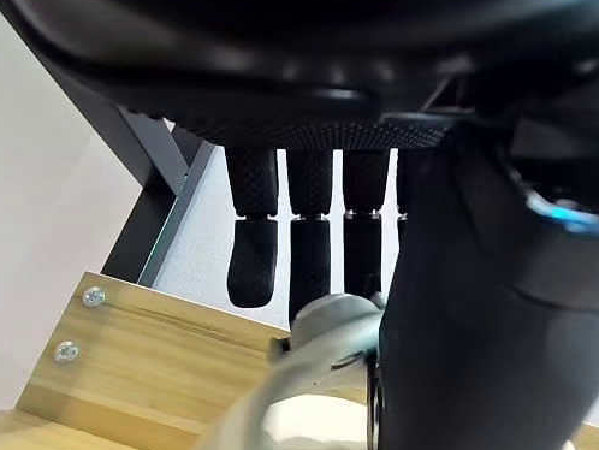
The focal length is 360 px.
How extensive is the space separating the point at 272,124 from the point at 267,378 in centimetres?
6.6

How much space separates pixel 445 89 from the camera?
0.164 ft

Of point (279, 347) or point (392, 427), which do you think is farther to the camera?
point (279, 347)

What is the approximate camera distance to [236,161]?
120 mm

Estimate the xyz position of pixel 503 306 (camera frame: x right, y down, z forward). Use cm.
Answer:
(2.8, 1.1, 4.7)

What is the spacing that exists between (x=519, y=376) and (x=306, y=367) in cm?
5.6

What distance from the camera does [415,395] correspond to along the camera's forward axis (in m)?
0.062

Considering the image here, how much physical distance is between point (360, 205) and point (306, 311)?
2.09 inches

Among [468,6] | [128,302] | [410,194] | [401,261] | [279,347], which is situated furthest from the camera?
[128,302]

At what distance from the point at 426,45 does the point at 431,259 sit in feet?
0.104

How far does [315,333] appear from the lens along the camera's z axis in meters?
0.098

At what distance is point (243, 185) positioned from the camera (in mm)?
127

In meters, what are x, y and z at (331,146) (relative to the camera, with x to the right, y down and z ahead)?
(0.007, -0.017, 0.077)

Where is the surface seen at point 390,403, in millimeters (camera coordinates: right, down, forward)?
(18, 35, 70)

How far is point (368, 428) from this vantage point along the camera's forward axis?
0.090m

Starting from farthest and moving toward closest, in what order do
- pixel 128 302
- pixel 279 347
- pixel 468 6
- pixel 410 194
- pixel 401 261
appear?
pixel 128 302 → pixel 279 347 → pixel 410 194 → pixel 401 261 → pixel 468 6

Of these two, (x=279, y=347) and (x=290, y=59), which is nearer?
(x=290, y=59)

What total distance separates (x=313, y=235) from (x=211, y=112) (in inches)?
3.46

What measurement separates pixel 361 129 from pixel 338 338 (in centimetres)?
5.5

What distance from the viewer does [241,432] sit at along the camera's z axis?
9.9cm

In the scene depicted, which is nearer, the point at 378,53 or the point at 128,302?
the point at 378,53

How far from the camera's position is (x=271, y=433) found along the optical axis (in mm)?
143

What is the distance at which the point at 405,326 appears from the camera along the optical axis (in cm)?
6.3
